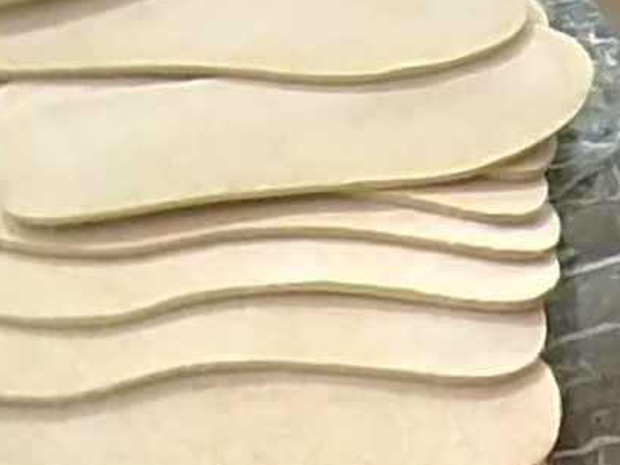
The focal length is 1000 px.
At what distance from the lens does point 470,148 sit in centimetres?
43.0

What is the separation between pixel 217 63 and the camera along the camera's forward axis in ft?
1.455

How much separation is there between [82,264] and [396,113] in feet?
0.486

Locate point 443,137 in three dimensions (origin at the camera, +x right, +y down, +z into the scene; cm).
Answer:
(5.8, -4.1, 43.0)

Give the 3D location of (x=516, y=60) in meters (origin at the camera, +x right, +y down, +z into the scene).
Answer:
(0.097, -0.081, 0.466)

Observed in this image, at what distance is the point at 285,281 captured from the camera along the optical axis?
393 millimetres

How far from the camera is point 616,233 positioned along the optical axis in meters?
0.442

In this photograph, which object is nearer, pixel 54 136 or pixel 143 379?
pixel 143 379

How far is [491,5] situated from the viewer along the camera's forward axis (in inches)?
19.07

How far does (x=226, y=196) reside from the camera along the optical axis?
0.408 meters

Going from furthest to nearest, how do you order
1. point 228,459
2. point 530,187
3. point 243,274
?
point 530,187 → point 243,274 → point 228,459

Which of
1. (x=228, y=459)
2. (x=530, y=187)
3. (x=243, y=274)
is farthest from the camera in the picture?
(x=530, y=187)

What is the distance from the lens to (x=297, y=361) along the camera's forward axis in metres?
0.376

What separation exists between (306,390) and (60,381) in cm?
9.1

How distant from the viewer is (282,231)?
406 mm

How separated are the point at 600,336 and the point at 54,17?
0.915 ft

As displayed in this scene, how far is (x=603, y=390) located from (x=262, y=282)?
0.143m

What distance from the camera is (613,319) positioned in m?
0.412

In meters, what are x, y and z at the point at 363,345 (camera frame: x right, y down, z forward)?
(0.020, 0.043, 0.376)

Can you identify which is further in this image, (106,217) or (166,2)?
(166,2)

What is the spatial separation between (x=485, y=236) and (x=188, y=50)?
15.5 centimetres

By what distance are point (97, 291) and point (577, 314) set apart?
0.197m
